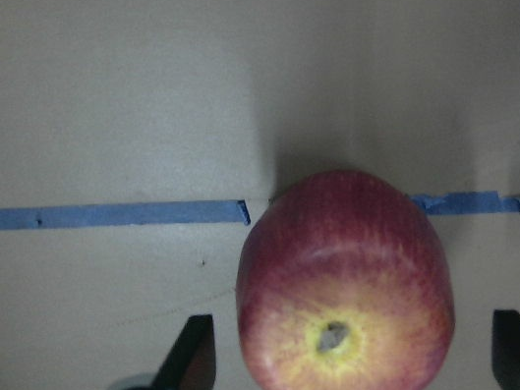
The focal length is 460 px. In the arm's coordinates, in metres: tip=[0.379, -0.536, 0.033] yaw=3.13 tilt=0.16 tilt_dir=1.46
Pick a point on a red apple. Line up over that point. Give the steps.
Red apple: at (346, 307)
Going straight down, the gripper lands at: (350, 322)
Error right in the picture: about -0.002 m
Error up in the picture: about 0.023 m
Picture right, in the arm's axes = (cos(yaw), sin(yaw)) = (cos(3.13), sin(3.13)) = (-1.000, 0.012)
Picture up, in the arm's axes = (-sin(yaw), cos(yaw)) = (-0.012, -1.000)
Move = error right * picture right + error up * picture up = -0.002 * (-1.000, 0.012) + 0.023 * (-0.012, -1.000) = (0.002, -0.023) m
New position = tip + move = (0.379, -0.536) + (0.002, -0.023) = (0.381, -0.559) m
Distance to move = sqrt(0.002^2 + (-0.023)^2) = 0.023 m
Lined up to begin with (within 0.02 m)? 0.023 >= 0.02, so no
